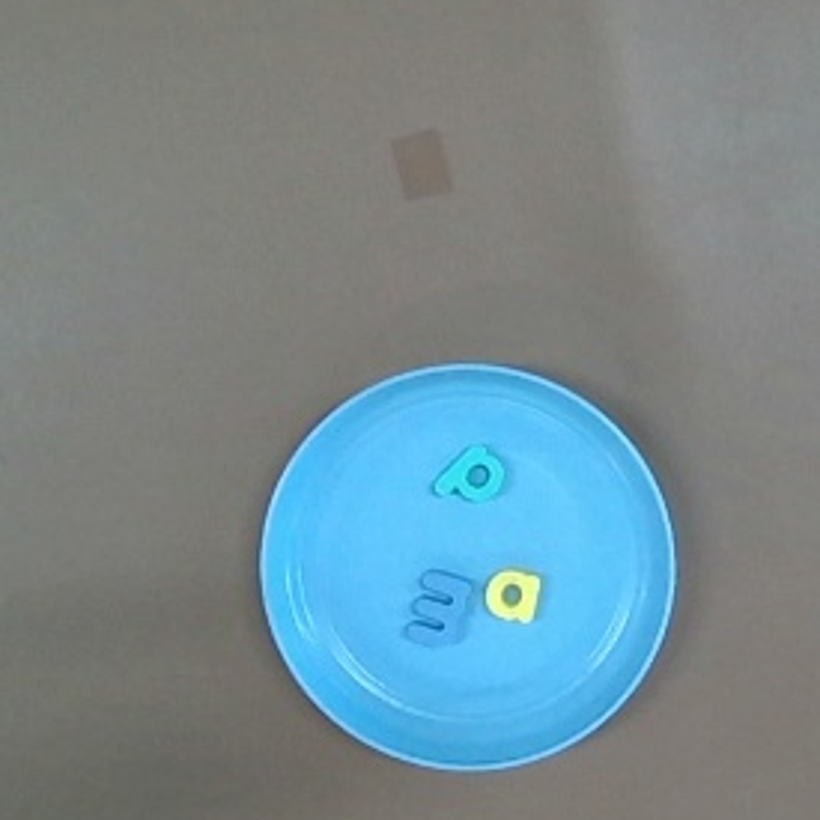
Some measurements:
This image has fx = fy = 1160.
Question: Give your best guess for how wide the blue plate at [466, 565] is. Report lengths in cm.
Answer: 19.7 cm.

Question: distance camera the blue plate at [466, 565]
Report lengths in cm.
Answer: 56.9 cm.

